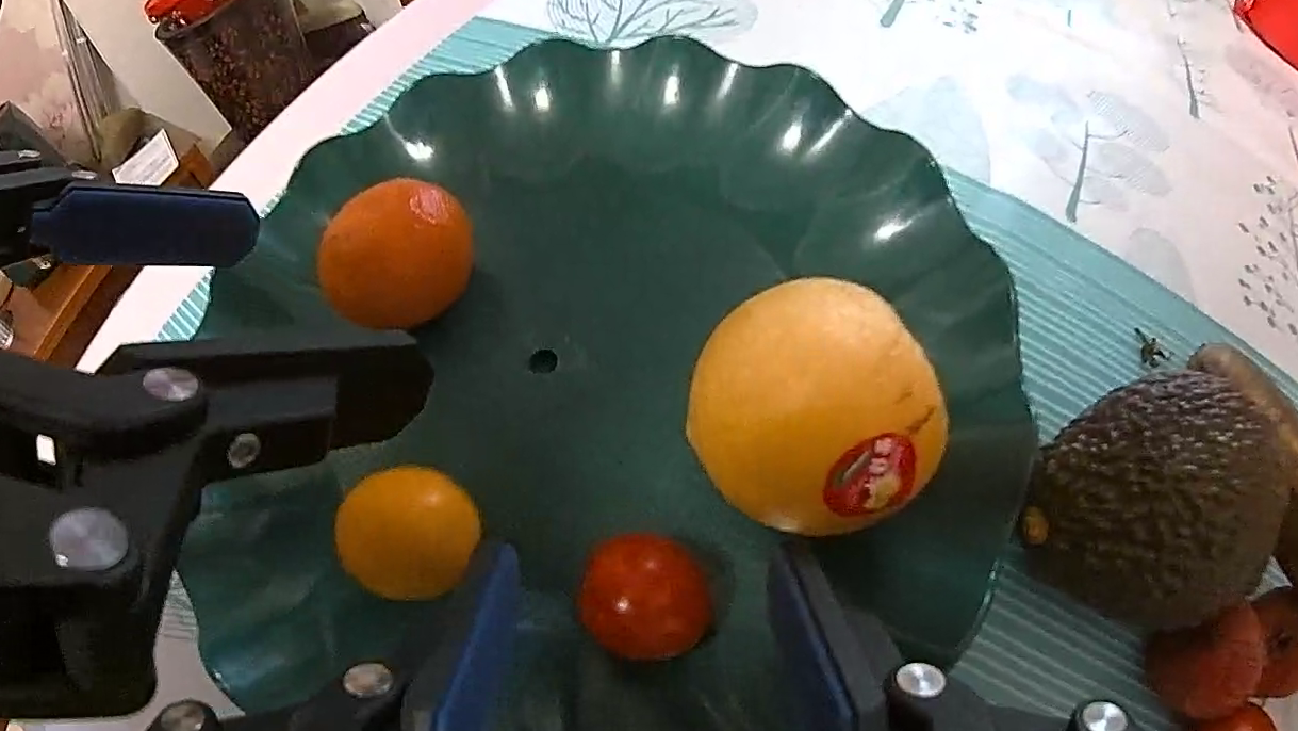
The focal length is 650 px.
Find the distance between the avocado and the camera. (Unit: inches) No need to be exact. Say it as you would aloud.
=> Four inches
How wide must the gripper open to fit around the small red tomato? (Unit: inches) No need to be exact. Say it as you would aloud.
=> One inch
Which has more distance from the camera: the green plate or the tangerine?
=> The green plate
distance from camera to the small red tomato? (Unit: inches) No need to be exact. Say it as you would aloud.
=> Five inches
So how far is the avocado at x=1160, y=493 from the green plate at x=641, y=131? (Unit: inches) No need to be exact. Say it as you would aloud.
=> Seven inches
